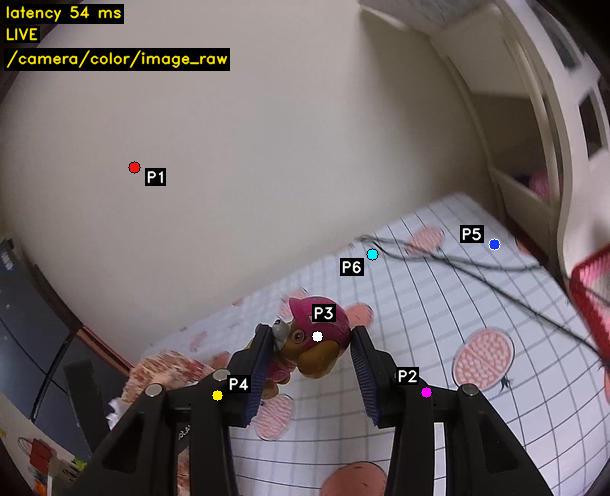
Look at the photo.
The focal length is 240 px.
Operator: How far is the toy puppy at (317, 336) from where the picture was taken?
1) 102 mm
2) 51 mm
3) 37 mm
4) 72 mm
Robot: 1
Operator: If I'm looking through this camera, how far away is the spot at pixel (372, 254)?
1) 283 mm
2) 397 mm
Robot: 2
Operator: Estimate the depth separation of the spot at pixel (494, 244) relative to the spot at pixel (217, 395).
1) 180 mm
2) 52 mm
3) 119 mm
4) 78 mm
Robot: 1
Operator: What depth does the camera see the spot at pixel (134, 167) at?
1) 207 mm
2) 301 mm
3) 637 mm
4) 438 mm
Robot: 4
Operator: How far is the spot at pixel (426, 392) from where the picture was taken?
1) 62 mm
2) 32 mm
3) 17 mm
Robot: 1
